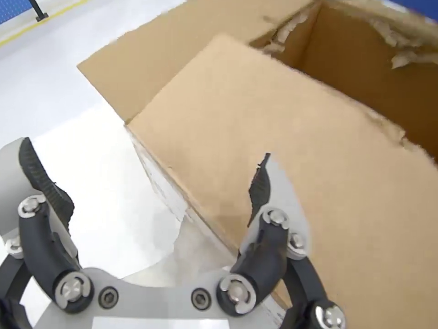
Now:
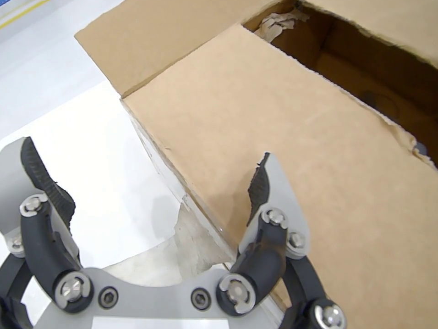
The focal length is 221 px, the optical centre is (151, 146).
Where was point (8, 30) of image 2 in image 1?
[3, 50]
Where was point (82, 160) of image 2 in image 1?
[82, 179]
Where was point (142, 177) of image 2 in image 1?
[140, 195]
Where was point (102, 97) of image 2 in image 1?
[101, 118]
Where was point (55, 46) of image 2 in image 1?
[49, 66]
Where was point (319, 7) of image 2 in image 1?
moved
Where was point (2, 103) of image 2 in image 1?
out of view
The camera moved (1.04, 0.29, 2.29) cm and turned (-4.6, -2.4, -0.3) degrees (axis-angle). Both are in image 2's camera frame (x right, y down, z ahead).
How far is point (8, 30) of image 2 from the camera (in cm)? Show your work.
Match in image 1: (3, 50)
Lens distortion: too large to triangulate
Depth ≈ 207.6 cm
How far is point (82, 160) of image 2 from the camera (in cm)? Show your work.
Match in image 1: (82, 179)
Lens distortion: small
Corrected for the turn = (82, 179) rotated by (4.6, 2.4, 0.3) degrees = (92, 160)
Shift in x = 92 - 82 = 10 px
Pixels from centre = 92 - 151 = -59 px
Depth = (focal length * move right - pixels from centre * move ahead) / shift = (221 * 1.04 - (-59) * 2.29) / 10 = (229.84 - (-135.11)) / 10 = 364.95 / 10 = 36.5 cm
